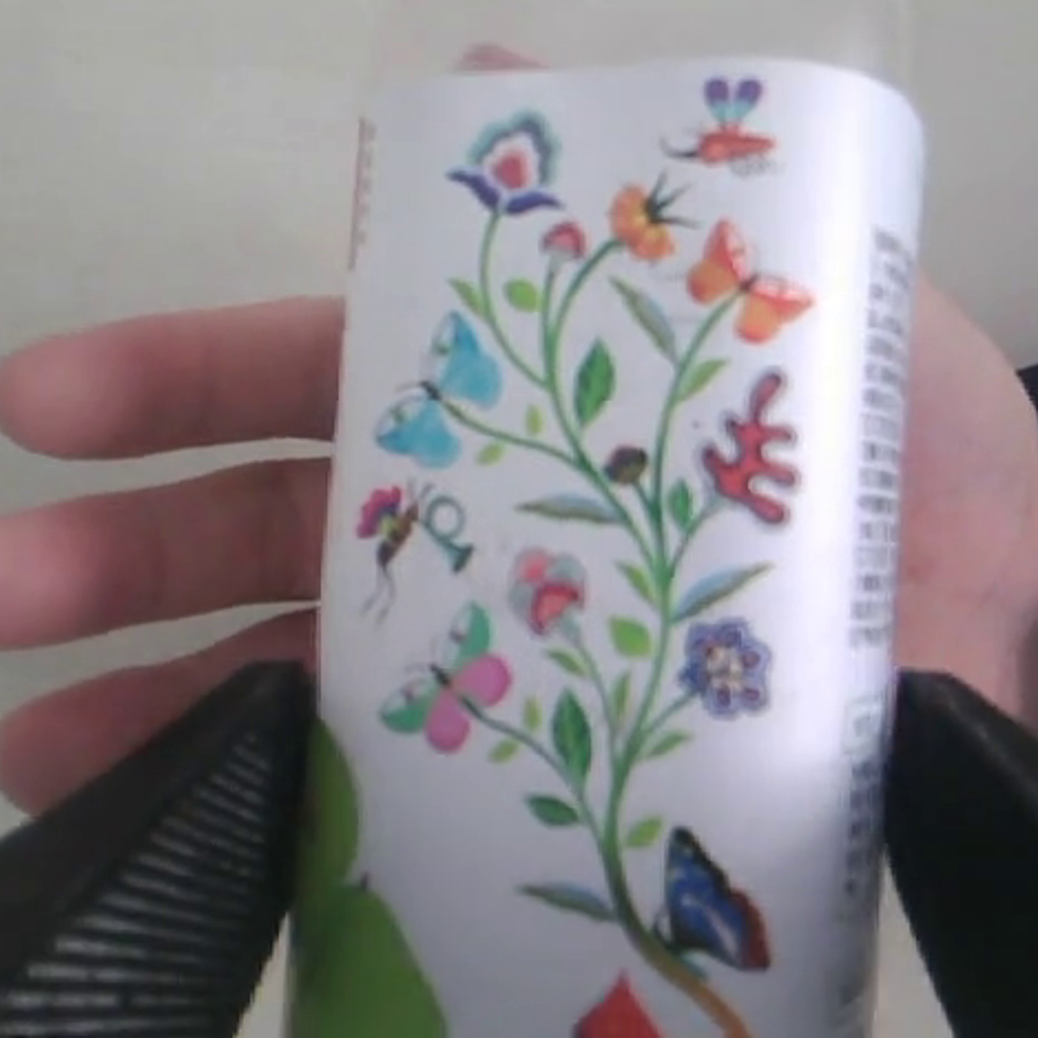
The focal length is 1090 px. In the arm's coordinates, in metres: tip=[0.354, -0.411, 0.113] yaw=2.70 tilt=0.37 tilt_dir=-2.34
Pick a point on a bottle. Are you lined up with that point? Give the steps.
Bottle: pixel (607, 671)
Where the gripper would land: (614, 748)
Gap right in the picture ~ -0.004 m
Gap up in the picture ~ 0.014 m
Picture right, in the arm's axes = (cos(yaw), sin(yaw)) = (cos(2.70), sin(2.70)) = (-0.904, 0.427)
Picture up, in the arm's axes = (-sin(yaw), cos(yaw)) = (-0.427, -0.904)
Move = gap right * picture right + gap up * picture up = -0.004 * (-0.904, 0.427) + 0.014 * (-0.427, -0.904) = (-0.002, -0.014) m
Goal = tip + move = (0.354, -0.411) + (-0.002, -0.014) = (0.352, -0.425) m
Distance to move = sqrt((-0.002)**2 + (-0.014)**2) = 0.014 m
Lined up (within 0.02 m)? 0.014 < 0.02, so yes
